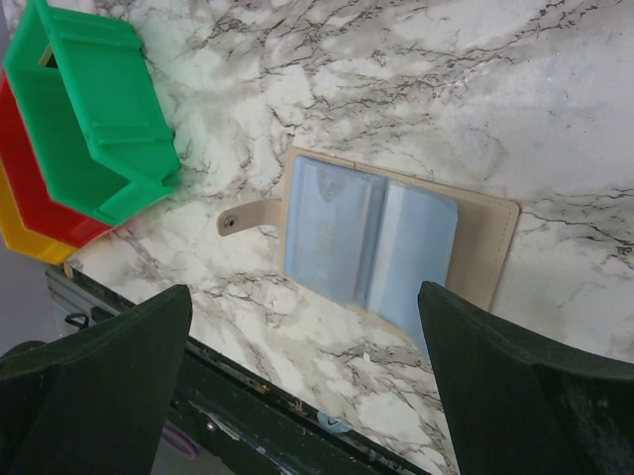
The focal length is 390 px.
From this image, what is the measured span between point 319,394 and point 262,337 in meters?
0.073

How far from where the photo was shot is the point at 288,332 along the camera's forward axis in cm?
33.4

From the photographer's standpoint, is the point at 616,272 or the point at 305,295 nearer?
the point at 616,272

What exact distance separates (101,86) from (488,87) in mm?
306

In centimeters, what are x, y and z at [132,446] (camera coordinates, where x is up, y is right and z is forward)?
(-5.3, -4.8, 9.9)

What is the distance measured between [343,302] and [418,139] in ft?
0.407

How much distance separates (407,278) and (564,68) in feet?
0.429

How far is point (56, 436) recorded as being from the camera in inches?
2.81

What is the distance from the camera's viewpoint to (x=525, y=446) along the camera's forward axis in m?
0.072

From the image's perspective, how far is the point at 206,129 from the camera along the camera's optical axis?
337 mm

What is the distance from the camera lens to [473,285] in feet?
0.732

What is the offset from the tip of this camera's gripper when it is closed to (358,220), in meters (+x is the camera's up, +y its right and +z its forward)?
(0.032, 0.031, 0.103)

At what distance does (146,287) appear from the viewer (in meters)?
0.479

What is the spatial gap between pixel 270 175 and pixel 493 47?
17.4 cm

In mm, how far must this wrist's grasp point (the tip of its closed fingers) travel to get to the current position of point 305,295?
165

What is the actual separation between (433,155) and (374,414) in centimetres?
19.7

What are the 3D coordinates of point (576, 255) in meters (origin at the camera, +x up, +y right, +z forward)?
(-0.008, 0.126, 0.189)

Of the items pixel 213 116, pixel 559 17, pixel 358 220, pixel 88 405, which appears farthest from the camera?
pixel 213 116

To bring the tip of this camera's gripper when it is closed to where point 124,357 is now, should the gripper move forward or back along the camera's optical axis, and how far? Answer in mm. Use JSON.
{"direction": "back", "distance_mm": 53}

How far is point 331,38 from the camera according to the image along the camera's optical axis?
242 millimetres

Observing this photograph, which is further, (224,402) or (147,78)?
(224,402)

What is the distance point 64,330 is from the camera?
2.399 ft

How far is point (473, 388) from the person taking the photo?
9.6cm

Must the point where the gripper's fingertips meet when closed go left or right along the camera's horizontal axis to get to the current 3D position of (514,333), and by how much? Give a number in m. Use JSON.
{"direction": "right", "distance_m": 0.052}

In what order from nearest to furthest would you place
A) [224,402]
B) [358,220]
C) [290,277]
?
[358,220]
[290,277]
[224,402]

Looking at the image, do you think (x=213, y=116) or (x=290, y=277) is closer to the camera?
(x=290, y=277)

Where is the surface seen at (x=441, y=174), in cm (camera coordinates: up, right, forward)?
(3.7, 6.9, 22.1)
